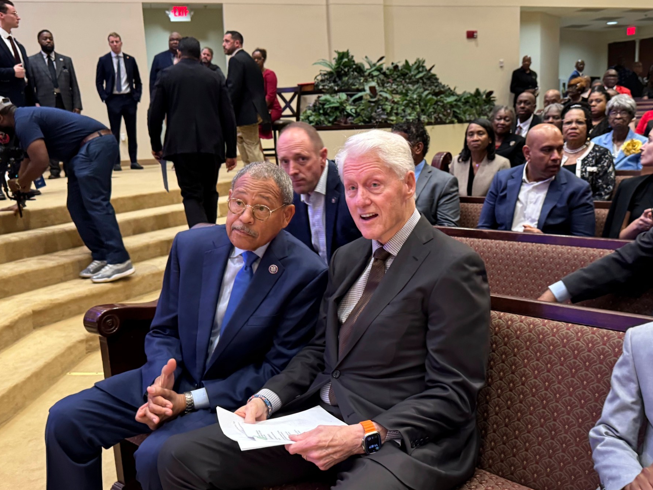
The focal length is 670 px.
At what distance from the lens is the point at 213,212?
5.47 metres

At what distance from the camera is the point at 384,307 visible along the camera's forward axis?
6.04 feet

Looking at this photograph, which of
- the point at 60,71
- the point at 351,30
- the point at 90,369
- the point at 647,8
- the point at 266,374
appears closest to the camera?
the point at 266,374

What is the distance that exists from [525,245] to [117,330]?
166 centimetres

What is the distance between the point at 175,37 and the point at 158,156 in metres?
3.53

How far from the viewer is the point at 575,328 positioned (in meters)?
1.84

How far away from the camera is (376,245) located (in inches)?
79.0

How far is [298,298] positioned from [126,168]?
902 centimetres

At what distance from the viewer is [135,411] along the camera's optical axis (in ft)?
7.43

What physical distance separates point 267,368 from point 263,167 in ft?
2.26

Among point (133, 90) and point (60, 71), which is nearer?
point (60, 71)

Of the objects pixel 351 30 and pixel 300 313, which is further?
pixel 351 30

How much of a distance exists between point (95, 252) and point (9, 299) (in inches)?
28.9

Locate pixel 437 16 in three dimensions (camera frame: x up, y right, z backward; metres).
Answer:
(4.54, 2.21, -13.25)

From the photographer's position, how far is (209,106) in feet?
16.6

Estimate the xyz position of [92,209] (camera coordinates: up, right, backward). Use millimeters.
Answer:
(246, -1606, -4777)

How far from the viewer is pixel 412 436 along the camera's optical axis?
171 cm

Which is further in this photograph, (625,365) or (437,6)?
(437,6)

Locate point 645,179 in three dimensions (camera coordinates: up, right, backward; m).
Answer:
(0.32, 1.54, -3.13)

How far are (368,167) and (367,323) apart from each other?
1.46ft

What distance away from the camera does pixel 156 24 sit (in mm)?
12139

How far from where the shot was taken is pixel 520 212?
144 inches

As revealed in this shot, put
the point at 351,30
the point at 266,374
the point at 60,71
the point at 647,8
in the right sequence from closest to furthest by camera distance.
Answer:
the point at 266,374 → the point at 60,71 → the point at 351,30 → the point at 647,8
